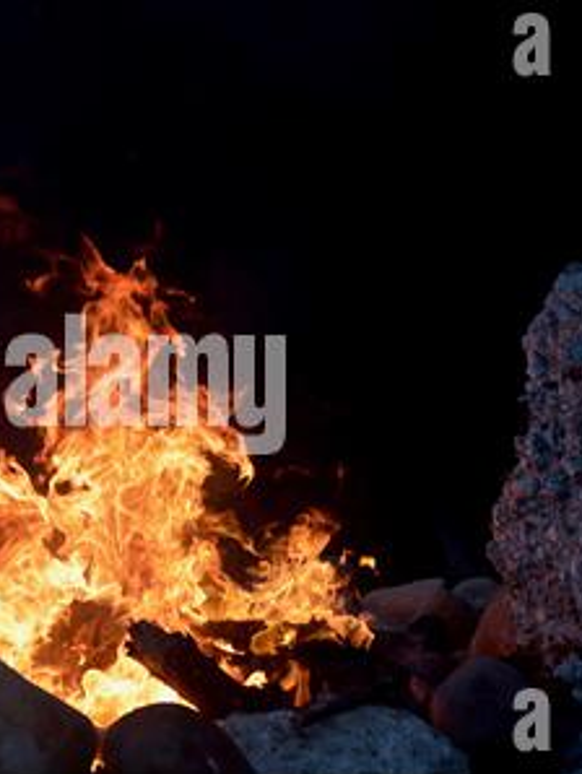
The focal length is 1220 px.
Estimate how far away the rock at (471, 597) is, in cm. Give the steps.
Edges: (453, 585), (485, 608)
Actual span ≈ 24.5 cm
Span in the image = √((485 - 453)² + (608 - 585)²) = 39 px
Depth = focal length · actual span / span in the image = 1220 · 24.5 / 39 = 766.4 cm
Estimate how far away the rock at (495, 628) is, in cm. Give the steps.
Edges: (500, 590), (500, 658)
Actual span ≈ 34.3 cm
Span in the image = 658 - 590 = 68 px
Depth = focal length · actual span / span in the image = 1220 · 34.3 / 68 = 615.4 cm
